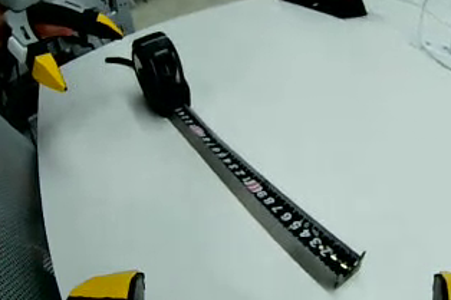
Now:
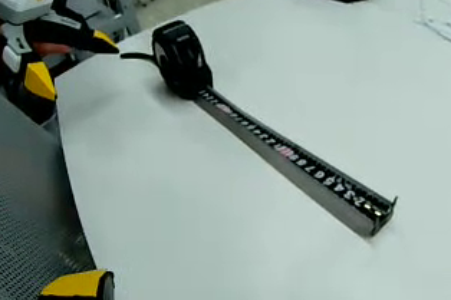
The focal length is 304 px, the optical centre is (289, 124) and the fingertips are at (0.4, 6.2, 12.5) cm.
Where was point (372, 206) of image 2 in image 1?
[338, 258]
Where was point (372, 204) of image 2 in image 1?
[339, 255]
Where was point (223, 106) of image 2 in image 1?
[197, 128]
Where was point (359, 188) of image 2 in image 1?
[327, 236]
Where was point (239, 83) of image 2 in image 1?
[215, 101]
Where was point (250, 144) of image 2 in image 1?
[219, 173]
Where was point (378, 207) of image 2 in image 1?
[344, 259]
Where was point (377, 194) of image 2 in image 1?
[344, 245]
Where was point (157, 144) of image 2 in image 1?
[131, 161]
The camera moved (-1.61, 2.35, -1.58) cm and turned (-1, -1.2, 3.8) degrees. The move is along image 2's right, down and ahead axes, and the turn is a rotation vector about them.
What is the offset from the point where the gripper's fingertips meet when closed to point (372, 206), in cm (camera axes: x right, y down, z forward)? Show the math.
Match in image 1: (338, 258)
Lens distortion: too large to triangulate
Depth by eye ≈ 19.6 cm
Right of the camera ≈ 5.6 cm
Down from the camera ≈ 5.6 cm
Offset = (right, down, depth) - fingertips = (5.6, 5.6, 19.6) - (0.4, 6.2, 12.5) = (5.2, -0.6, 7.1) cm
If I closed now, would that point be between the fingertips? no
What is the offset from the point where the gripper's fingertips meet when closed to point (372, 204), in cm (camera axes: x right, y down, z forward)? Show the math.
Match in image 1: (339, 255)
Lens distortion: too large to triangulate
Depth by eye ≈ 19.7 cm
Right of the camera ≈ 5.6 cm
Down from the camera ≈ 5.5 cm
Offset = (right, down, depth) - fingertips = (5.6, 5.5, 19.7) - (0.4, 6.2, 12.5) = (5.2, -0.7, 7.2) cm
If I closed now, would that point be between the fingertips? no
